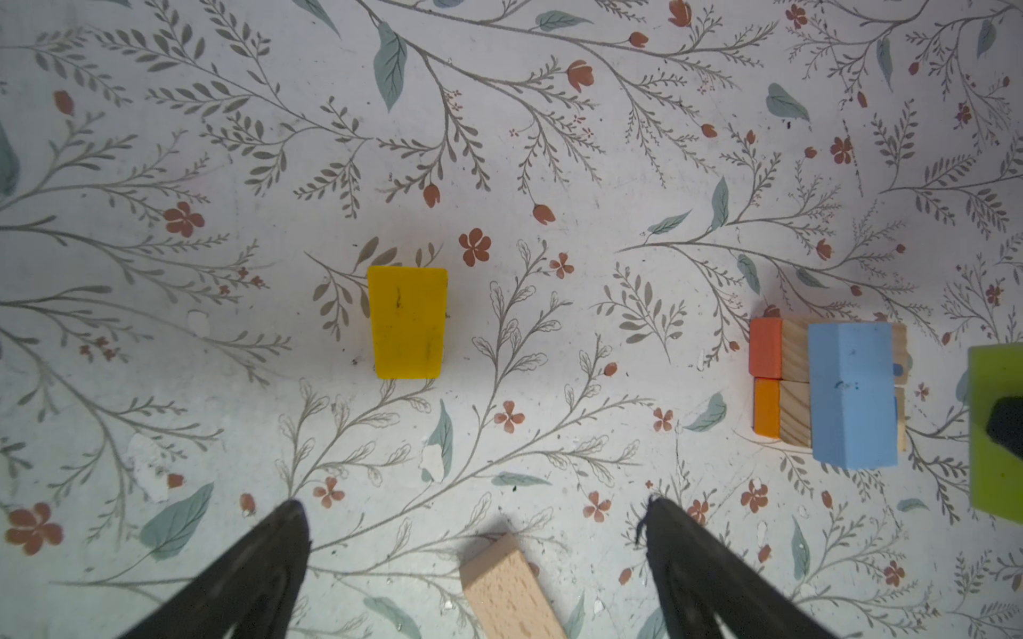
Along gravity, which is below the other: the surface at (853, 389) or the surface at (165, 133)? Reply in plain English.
Of the surface at (853, 389) and the surface at (165, 133), the surface at (165, 133) is lower.
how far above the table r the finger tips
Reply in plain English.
The fingertips are 77 millimetres off the table.
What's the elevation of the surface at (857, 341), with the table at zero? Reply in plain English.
The surface at (857, 341) is 44 millimetres above the table.
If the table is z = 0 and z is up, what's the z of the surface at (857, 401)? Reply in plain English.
Relative to the table, the height of the surface at (857, 401) is 44 millimetres.
